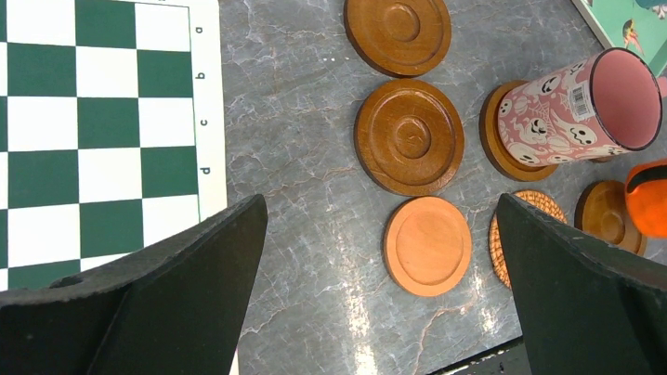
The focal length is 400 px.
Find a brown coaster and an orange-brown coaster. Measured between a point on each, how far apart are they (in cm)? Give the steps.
Brown coaster: pixel (408, 124), depth ≈ 37.4 cm
Orange-brown coaster: pixel (398, 21), depth ≈ 38.6 cm
Difference across the image ≈ 10.0 cm
Depth difference = 38.6 - 37.4 = 1.2 cm
Total distance = √(difference across the image² + depth difference²) = √(10.0² + 1.2²) = 10.1 cm
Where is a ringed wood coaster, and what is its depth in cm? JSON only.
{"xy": [602, 219], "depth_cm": 45.8}
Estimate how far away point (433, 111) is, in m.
0.384
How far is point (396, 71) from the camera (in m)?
0.373
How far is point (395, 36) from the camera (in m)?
0.383
